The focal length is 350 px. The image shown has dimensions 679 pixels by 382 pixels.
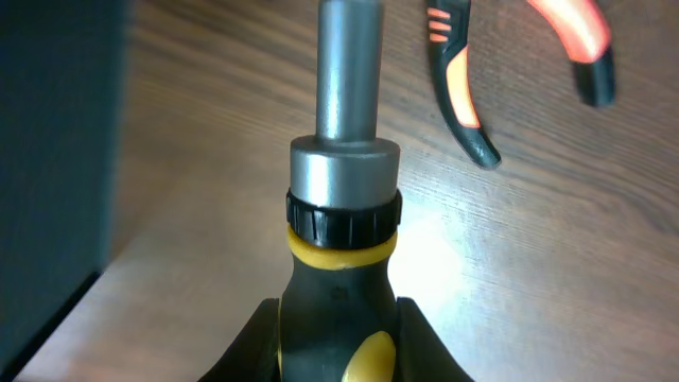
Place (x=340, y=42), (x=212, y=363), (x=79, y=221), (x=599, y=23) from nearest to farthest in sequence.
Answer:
(x=340, y=42) < (x=599, y=23) < (x=79, y=221) < (x=212, y=363)

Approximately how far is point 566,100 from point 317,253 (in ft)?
0.558

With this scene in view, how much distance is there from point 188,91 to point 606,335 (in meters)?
0.342

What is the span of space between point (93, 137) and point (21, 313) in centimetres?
8.6

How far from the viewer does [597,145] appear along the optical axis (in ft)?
0.617

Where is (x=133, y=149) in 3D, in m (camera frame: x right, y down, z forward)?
(-0.111, -0.022, 0.187)

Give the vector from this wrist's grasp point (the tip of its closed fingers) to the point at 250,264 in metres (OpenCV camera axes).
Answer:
(-0.056, 0.015, 0.133)

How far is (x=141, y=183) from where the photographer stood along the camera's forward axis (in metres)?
0.197

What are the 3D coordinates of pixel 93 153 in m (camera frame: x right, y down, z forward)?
(-0.124, -0.019, 0.174)

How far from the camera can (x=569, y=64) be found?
0.167 meters

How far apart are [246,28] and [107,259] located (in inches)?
6.92

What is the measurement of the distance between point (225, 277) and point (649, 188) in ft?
0.884

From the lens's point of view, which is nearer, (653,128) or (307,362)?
(307,362)

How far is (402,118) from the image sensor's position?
0.180 metres

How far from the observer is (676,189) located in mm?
202

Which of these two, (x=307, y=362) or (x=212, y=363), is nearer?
(x=307, y=362)

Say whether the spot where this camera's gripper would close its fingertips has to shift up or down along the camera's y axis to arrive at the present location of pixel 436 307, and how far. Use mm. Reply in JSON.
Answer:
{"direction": "down", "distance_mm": 50}

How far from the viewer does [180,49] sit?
0.533ft

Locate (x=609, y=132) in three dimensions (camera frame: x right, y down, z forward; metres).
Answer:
(0.147, -0.031, 0.184)

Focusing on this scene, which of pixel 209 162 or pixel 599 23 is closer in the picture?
pixel 599 23

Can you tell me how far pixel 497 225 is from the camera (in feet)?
0.702

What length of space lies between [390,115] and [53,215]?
0.166m

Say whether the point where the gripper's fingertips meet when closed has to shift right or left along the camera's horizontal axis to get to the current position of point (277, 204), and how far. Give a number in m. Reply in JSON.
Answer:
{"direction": "left", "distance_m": 0.035}

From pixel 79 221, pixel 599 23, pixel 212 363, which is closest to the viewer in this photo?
pixel 599 23

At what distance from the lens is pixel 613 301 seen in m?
0.248

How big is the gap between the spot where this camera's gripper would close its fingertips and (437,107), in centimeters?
12.5

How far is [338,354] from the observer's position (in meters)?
0.075
